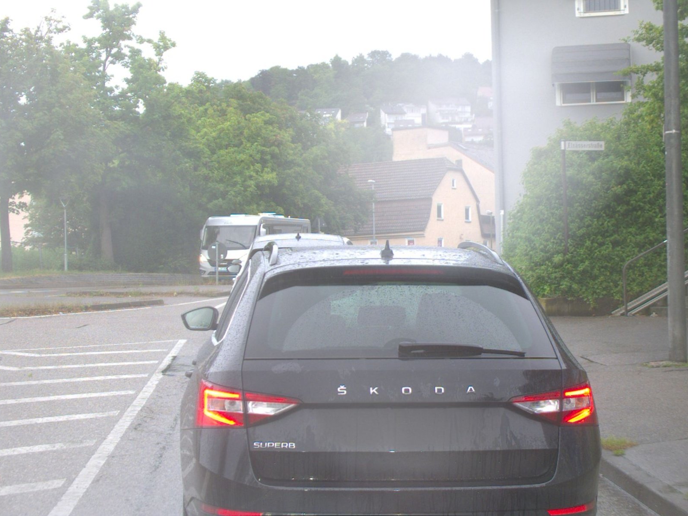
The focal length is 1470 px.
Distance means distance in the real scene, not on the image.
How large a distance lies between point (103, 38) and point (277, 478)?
50.2 metres

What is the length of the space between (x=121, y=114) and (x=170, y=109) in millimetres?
2085

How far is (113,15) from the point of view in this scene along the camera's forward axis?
54048 millimetres

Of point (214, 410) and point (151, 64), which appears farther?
point (151, 64)

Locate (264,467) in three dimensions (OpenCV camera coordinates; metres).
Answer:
(-0.28, 0.74, 5.28)

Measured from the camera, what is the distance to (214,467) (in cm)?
529

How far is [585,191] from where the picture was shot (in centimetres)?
2470

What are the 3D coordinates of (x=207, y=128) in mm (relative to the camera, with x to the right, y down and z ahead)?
(-5275, -4955, 56863)

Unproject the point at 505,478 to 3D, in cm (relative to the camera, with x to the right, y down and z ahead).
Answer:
(58, 78, 525)

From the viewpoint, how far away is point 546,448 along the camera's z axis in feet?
17.3

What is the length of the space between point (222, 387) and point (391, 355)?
2.04 ft

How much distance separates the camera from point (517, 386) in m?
5.26

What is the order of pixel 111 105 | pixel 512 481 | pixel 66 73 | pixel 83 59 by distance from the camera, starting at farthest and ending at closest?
pixel 111 105 → pixel 83 59 → pixel 66 73 → pixel 512 481

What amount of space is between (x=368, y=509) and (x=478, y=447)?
446mm

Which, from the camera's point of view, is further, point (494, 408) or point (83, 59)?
point (83, 59)

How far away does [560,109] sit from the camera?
33.3 m

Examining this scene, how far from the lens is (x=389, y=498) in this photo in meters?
5.22

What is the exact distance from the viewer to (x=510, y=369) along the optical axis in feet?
17.8

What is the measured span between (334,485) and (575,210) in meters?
19.9

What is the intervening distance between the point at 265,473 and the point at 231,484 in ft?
0.42

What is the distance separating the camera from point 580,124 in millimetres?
27507

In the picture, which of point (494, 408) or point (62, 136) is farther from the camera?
point (62, 136)

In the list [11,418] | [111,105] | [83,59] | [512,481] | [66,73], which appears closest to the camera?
[512,481]
